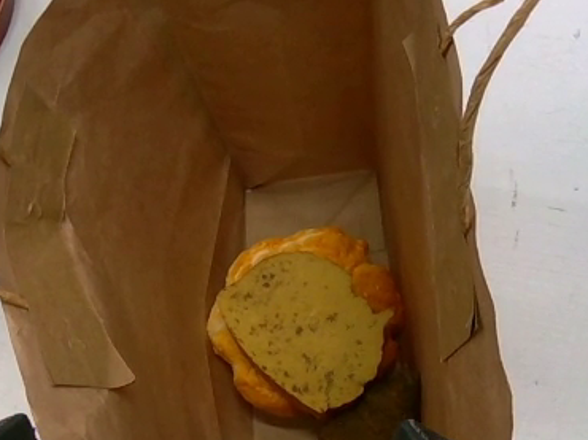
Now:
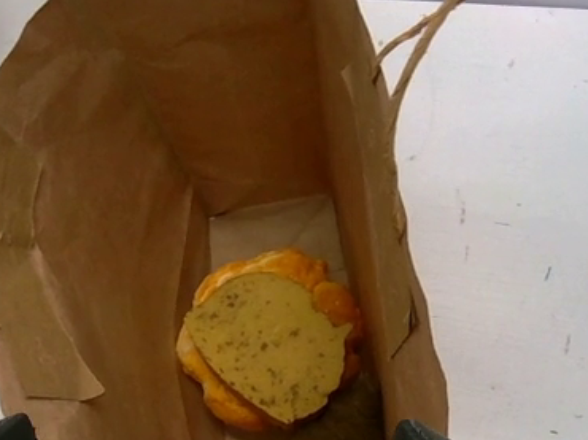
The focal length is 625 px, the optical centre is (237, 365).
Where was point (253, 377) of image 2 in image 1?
[286, 362]
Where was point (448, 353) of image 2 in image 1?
hidden
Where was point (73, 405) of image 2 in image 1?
[103, 394]
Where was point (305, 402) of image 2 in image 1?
[340, 391]
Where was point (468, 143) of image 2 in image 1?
[524, 120]
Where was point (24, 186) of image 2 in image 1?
[57, 155]
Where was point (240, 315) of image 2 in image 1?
[275, 296]
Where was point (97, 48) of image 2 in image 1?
[138, 6]
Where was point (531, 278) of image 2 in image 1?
[584, 269]
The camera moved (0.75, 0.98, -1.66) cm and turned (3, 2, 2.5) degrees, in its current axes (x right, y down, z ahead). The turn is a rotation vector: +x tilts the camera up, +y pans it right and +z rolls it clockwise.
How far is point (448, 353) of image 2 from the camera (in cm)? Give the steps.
In image 1: hidden, so can't triangulate
Estimated depth: about 47.6 cm
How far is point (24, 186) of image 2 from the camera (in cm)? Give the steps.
In image 1: (57, 155)
Lens distortion: small
With the camera's turn undone = (57, 155) rotated by (-3, -2, -2.5) degrees = (28, 197)
Disparity in y = 197 - 186 = 11 px
Pixels from centre = 197 - 365 = -168 px
Depth = (focal length * move down - pixels from centre * move ahead) / disparity = (625 * 0.98 - (-168) * (-1.66)) / 11 = (612.5 - 278.88) / 11 = 333.62 / 11 = 30.3 cm
